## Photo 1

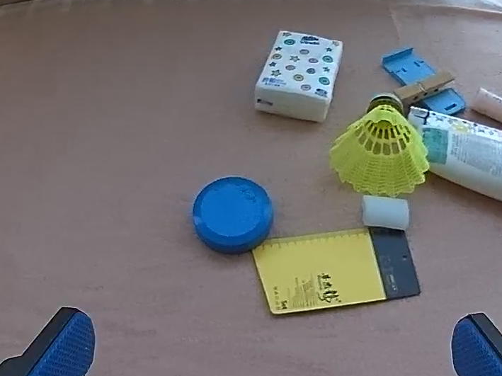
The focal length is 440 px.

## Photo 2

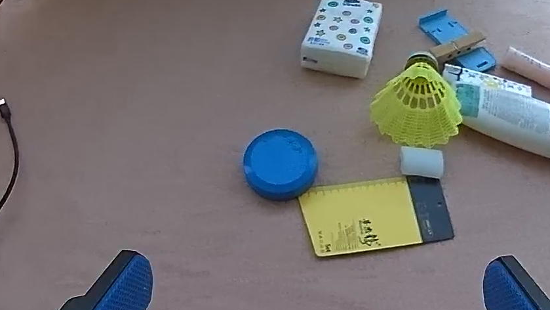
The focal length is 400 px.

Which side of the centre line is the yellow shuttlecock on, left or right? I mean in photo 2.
Right.
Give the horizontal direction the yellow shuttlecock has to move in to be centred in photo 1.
Left.
